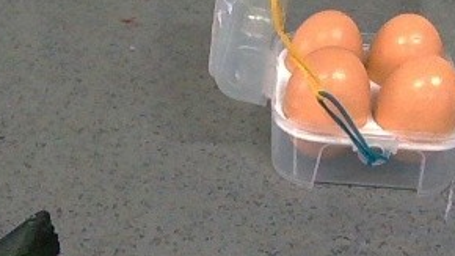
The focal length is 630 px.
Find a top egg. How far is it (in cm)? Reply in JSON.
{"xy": [328, 27], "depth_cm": 33.5}
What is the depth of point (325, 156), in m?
0.303
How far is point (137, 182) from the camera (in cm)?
31.2
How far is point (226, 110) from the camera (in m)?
0.370
